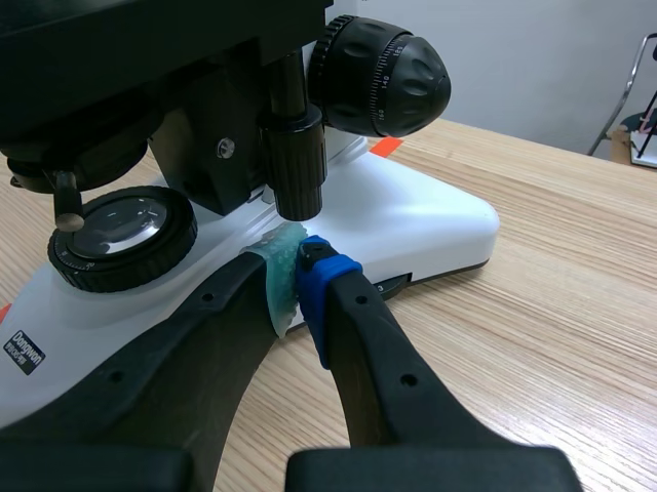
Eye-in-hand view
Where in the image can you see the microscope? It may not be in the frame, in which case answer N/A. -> (411, 220)
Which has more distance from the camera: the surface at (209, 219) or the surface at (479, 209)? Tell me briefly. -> I think the surface at (479, 209).
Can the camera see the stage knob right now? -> Yes.
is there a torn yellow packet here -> No.
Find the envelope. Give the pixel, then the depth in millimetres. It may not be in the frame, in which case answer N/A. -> N/A
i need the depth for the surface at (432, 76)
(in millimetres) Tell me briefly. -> The surface at (432, 76) sits about 180 mm away.
